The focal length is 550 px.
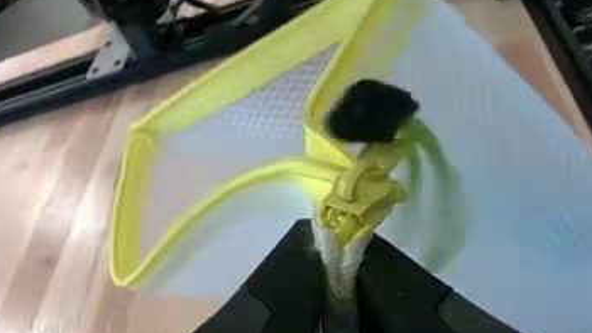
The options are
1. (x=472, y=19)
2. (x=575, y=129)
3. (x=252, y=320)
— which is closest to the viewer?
(x=252, y=320)

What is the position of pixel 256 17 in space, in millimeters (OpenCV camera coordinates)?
(-42, -155, 563)

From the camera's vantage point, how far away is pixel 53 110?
0.656 metres

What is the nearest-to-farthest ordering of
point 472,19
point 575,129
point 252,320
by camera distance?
1. point 252,320
2. point 575,129
3. point 472,19

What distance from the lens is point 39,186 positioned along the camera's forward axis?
54.8 cm

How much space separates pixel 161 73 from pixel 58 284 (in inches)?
10.41

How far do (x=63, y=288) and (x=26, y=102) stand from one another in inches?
12.84

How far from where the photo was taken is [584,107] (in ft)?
1.237

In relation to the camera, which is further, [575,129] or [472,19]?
[472,19]

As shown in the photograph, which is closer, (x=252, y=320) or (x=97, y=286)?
(x=252, y=320)

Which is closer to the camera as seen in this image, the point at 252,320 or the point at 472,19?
the point at 252,320

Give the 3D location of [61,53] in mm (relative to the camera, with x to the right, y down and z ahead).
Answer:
(-333, -161, 762)

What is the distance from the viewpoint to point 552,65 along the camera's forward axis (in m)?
0.412

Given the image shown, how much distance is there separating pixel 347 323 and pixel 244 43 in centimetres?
52.2

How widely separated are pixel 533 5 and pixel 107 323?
426 mm

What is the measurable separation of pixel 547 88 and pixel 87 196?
40.1cm

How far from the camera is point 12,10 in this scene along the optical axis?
3679mm

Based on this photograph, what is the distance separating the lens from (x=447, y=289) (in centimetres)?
7.6

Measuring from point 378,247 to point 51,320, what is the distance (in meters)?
0.390

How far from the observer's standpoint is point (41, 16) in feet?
11.059

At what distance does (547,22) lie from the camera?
448 mm

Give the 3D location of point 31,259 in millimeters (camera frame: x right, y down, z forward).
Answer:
(-231, 81, 471)

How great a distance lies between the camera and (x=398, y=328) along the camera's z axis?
0.067 metres
